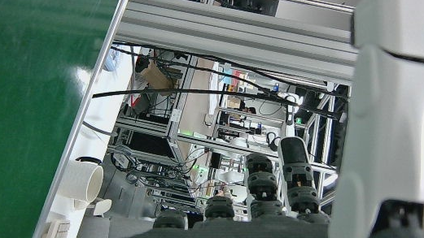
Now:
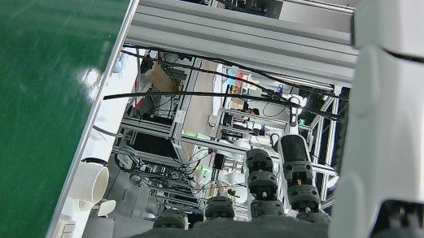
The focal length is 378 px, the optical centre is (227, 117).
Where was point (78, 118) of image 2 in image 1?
[67, 115]
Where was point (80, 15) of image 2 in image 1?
[67, 11]
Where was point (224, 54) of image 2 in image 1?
[220, 51]
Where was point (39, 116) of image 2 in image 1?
[25, 113]
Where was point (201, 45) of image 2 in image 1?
[196, 43]
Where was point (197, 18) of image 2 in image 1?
[192, 15]
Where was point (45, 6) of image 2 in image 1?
[31, 1]
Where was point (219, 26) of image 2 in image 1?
[212, 23]
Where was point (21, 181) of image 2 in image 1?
[7, 180]
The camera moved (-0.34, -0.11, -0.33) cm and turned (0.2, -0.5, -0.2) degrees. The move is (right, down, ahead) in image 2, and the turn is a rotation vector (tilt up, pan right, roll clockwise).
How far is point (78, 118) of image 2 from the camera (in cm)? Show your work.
Match in image 1: (67, 115)
Lens distortion: small
Without the rotation = (67, 115) rotated by (-0.2, 0.5, 0.2) degrees = (71, 116)
Parallax in x = 71 - 78 = -7 px, too small to triangulate
Depth ≈ 25.8 cm
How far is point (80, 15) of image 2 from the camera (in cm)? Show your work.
Match in image 1: (67, 11)
Lens distortion: small
Without the rotation = (67, 11) rotated by (-0.2, 0.5, 0.2) degrees = (71, 12)
Parallax in x = 71 - 80 = -9 px, too small to triangulate
Depth ≈ 22.3 cm
